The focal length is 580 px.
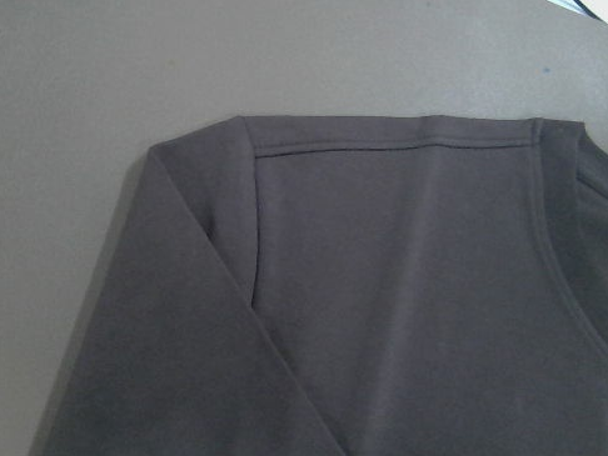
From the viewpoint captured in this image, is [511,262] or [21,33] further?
[511,262]

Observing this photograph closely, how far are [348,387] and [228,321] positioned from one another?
0.05 metres

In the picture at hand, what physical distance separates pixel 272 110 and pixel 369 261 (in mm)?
72

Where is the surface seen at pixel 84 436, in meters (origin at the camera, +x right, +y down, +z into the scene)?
(-0.070, 0.066, 0.182)

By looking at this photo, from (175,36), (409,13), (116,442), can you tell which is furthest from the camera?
(409,13)

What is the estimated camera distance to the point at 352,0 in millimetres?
261

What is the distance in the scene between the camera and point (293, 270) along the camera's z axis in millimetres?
218

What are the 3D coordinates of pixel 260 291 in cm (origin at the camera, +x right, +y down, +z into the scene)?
(-1.6, 2.3, 21.2)

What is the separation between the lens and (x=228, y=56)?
9.31 inches

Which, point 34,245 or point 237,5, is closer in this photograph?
point 34,245

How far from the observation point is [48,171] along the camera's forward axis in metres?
0.20

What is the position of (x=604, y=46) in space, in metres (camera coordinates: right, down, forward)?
(0.148, -0.089, 0.293)

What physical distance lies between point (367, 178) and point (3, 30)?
0.496 feet

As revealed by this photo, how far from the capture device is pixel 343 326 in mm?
216

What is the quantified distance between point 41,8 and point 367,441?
0.667 feet

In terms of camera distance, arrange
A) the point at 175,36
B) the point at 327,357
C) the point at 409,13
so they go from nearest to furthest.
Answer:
the point at 327,357
the point at 175,36
the point at 409,13

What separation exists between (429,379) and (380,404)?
2.2 cm

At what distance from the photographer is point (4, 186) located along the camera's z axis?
0.20m

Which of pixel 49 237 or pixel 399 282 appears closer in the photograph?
pixel 49 237

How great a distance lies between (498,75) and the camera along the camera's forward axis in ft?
0.89

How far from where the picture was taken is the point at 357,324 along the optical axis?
0.715ft

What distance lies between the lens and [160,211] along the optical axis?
210mm

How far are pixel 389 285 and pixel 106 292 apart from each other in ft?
0.34
